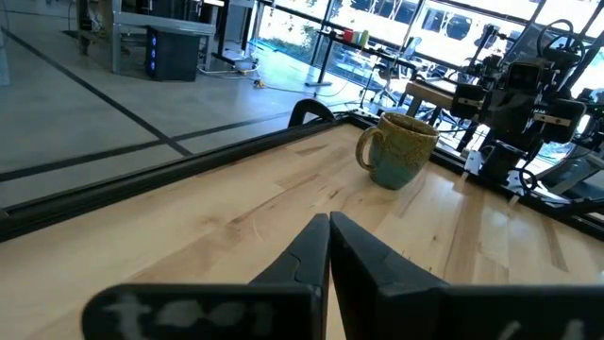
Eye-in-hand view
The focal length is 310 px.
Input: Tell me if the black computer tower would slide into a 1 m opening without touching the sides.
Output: yes
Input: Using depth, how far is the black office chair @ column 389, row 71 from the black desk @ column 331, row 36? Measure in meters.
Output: 1.028
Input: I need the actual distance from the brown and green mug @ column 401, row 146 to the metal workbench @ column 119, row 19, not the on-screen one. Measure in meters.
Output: 3.498
